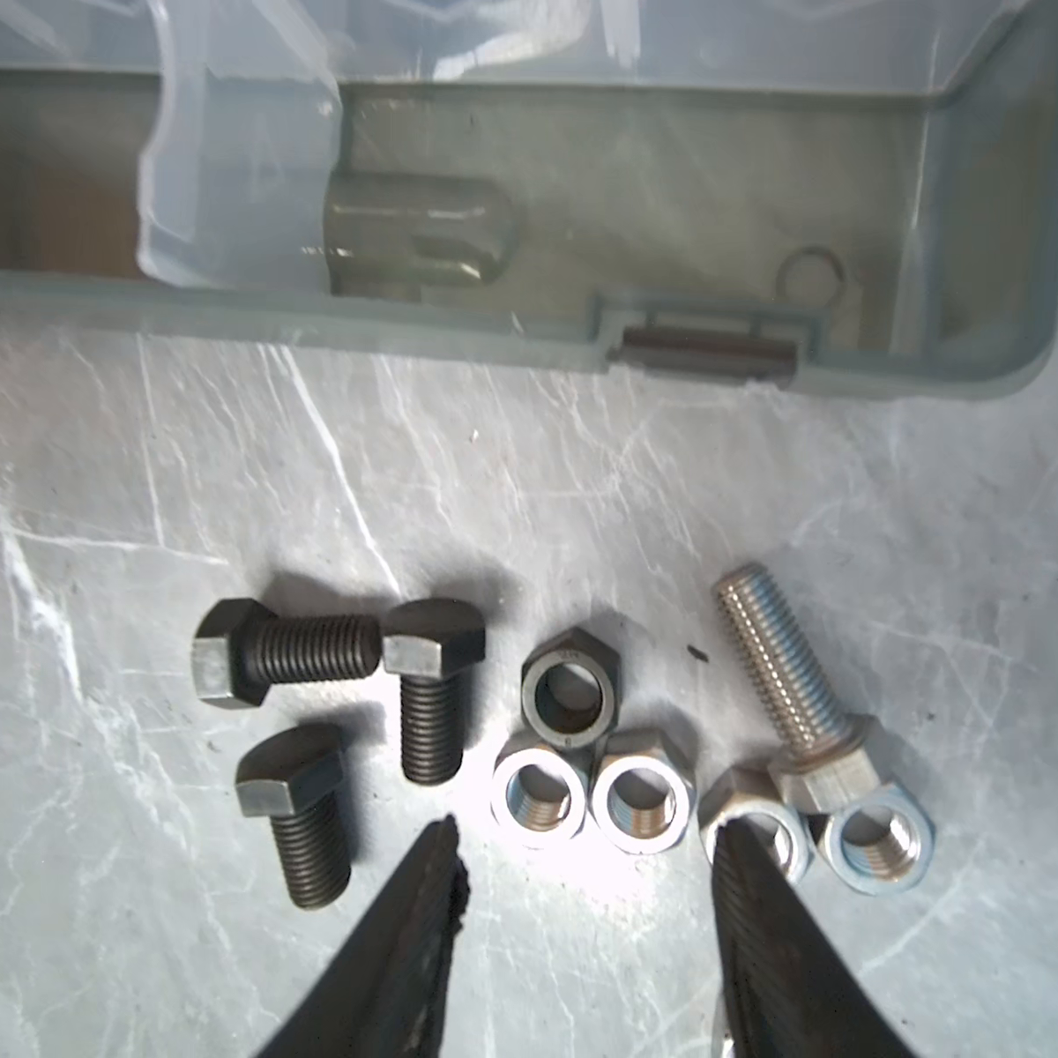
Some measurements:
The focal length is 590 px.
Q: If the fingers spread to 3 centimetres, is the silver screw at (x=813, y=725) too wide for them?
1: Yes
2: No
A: 2
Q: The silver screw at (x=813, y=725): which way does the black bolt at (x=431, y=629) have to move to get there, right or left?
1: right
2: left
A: 1
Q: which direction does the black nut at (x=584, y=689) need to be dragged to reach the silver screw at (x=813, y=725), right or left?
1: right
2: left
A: 1
